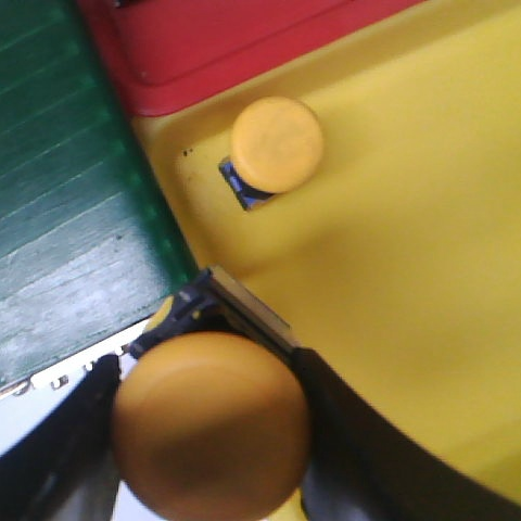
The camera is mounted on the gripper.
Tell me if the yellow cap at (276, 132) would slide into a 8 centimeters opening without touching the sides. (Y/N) Y
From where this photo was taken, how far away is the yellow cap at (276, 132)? 21.5 centimeters
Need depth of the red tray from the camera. 28.9 centimeters
